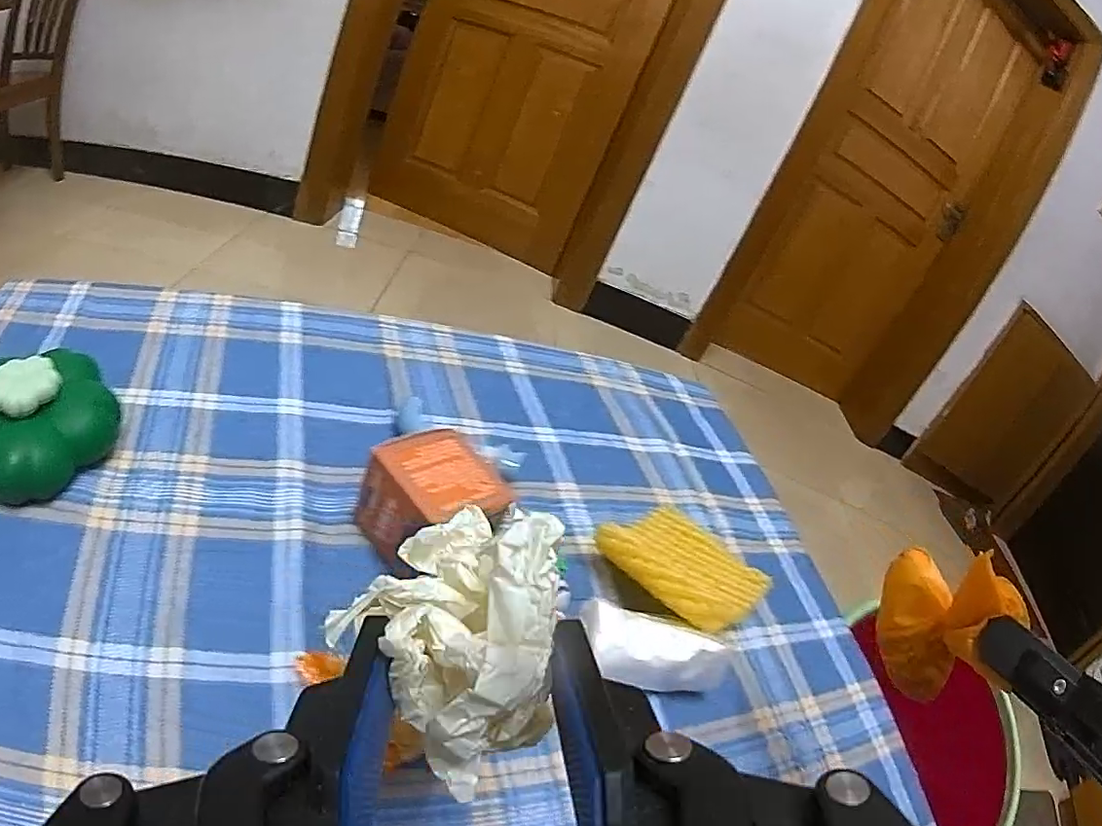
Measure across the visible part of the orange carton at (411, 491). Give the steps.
True span ~ 6.5 cm
Edge pixels: (354, 521), (484, 455)
Span in the image = sqrt((484 - 354)**2 + (521 - 455)**2) = 146 px
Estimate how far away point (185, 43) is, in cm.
133.7
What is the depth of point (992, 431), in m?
1.868
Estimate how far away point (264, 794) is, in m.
0.066
